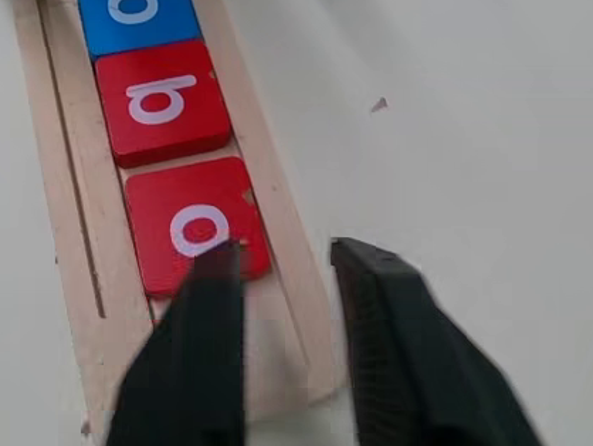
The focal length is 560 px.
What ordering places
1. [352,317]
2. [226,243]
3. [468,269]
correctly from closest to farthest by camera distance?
[352,317], [226,243], [468,269]

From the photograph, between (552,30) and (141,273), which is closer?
(141,273)

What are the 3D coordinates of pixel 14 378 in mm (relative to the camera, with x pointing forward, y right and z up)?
(119, -62, -35)

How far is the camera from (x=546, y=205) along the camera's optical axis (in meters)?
0.156

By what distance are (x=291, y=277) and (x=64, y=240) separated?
5.4 centimetres

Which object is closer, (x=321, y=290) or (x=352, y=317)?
(x=352, y=317)

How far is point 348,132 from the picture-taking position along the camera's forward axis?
0.152 m

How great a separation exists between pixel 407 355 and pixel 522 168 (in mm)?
105

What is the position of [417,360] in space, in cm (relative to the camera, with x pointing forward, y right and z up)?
(6.9, 1.4, -1.6)

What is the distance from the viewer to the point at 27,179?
0.435ft

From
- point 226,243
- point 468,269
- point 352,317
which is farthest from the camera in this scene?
point 468,269

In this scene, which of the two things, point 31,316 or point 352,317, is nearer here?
point 352,317

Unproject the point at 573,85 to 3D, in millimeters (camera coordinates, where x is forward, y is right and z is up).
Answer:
(170, 80, 40)

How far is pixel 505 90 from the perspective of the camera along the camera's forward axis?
0.543 feet

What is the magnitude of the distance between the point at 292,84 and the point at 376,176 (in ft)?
0.112

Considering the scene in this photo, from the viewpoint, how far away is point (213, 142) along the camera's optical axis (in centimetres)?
13.4

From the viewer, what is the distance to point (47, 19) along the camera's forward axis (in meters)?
0.141

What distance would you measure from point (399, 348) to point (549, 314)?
0.090m

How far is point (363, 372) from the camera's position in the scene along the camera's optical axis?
0.086 metres

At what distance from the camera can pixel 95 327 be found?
12.2 centimetres

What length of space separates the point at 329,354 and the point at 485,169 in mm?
67

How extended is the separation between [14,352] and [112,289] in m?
0.026

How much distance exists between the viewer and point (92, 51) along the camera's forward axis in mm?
134
